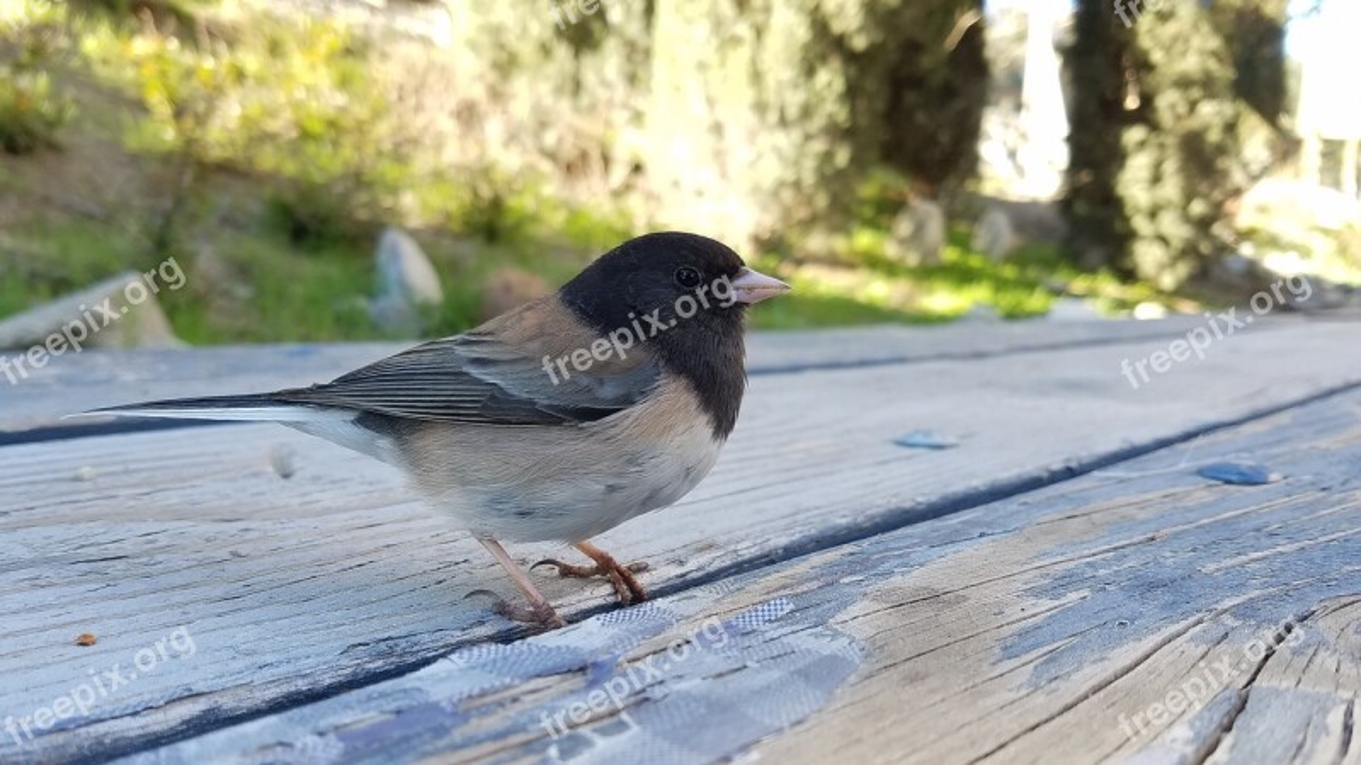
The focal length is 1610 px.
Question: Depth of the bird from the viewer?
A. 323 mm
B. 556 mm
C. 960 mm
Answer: A

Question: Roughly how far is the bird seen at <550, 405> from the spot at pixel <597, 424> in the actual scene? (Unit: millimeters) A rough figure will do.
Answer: 13 mm

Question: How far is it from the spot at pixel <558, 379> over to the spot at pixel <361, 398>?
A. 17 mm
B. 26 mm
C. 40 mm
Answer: C

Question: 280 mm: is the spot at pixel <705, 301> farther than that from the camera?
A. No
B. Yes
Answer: B

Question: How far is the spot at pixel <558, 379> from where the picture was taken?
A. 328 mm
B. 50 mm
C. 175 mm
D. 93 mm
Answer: A

